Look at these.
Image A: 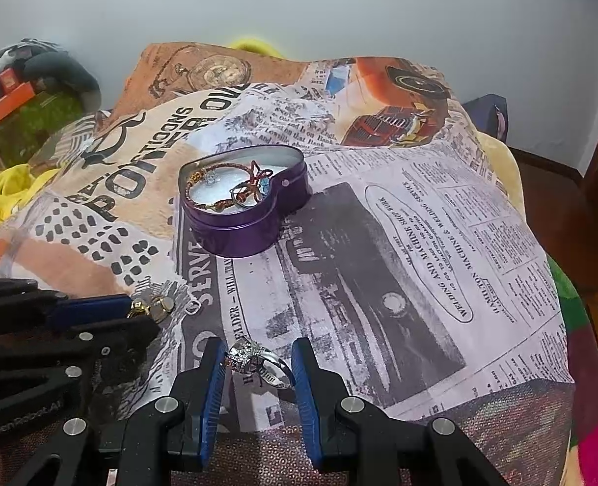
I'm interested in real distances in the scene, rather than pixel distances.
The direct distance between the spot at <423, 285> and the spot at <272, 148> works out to 157 millimetres.
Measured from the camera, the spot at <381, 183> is 243 millimetres away.
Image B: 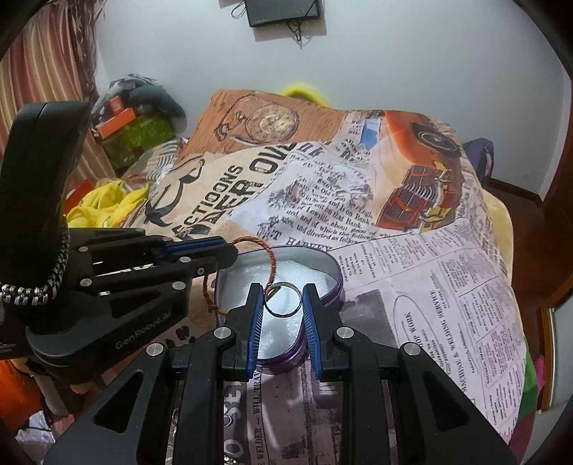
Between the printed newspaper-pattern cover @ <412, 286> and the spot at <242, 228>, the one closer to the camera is the printed newspaper-pattern cover @ <412, 286>.
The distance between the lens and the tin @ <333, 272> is 158 millimetres.
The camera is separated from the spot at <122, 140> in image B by 1136 millimetres.
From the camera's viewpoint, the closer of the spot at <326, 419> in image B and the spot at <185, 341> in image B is the spot at <326, 419> in image B.
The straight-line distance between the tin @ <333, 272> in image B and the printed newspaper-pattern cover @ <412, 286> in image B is 75 millimetres.
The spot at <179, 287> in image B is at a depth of 99 millimetres.
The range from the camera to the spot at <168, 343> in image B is 154 millimetres.
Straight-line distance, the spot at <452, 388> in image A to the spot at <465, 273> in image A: 81 millimetres.
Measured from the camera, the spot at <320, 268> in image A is 179 millimetres away.
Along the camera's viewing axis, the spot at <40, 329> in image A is 117 millimetres out.
